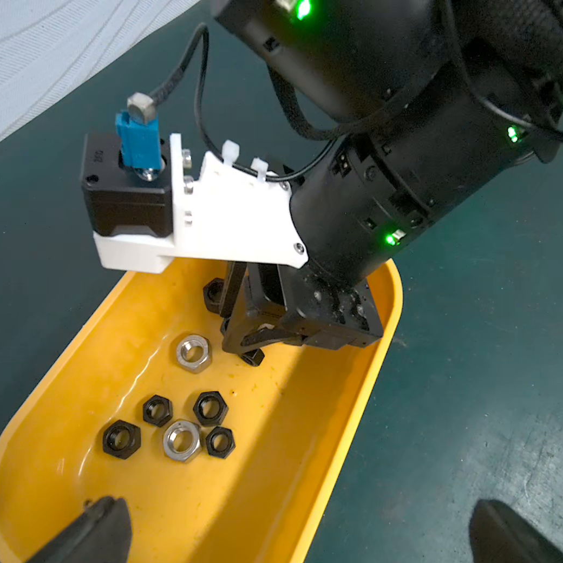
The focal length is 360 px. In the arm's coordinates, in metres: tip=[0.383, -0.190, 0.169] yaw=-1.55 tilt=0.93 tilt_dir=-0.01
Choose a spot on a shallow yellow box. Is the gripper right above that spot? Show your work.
Shallow yellow box: pixel (224, 517)
Where the gripper would land: (288, 511)
Offset right in the image ≈ -0.041 m
Offset up in the image ≈ -0.003 m
Image right, in the arm's axes = (cos(yaw), sin(yaw)) = (cos(-1.55), sin(-1.55)) = (0.021, -1.000)
Image up, in the arm's axes = (-sin(yaw), cos(yaw)) = (1.000, 0.021)
Move = offset right · image right + offset up · image up = -0.041 · (0.021, -1.000) + (-0.003) · (1.000, 0.021) = (-0.004, 0.041) m
Goal = tip + move = (0.383, -0.190) + (-0.004, 0.041) = (0.379, -0.149) m
Distance to move = √((-0.004)² + 0.041²) = 0.041 m
Lined up (within 0.02 m)? 0.041 ≥ 0.02, so no
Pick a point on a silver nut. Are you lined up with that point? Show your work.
Silver nut: pixel (192, 348)
Where the gripper would land: (288, 511)
Offset right in the image ≈ -0.075 m
Offset up in the image ≈ 0.103 m
Image right, in the arm's axes = (cos(yaw), sin(yaw)) = (cos(-1.55), sin(-1.55)) = (0.021, -1.000)
Image up, in the arm's axes = (-sin(yaw), cos(yaw)) = (1.000, 0.021)
Move = offset right · image right + offset up · image up = -0.075 · (0.021, -1.000) + 0.103 · (1.000, 0.021) = (0.101, 0.077) m
Goal = tip + move = (0.383, -0.190) + (0.101, 0.077) = (0.484, -0.113) m
Distance to move = √(0.101² + 0.077²) = 0.127 m
Lined up (within 0.02 m)? 0.127 ≥ 0.02, so no
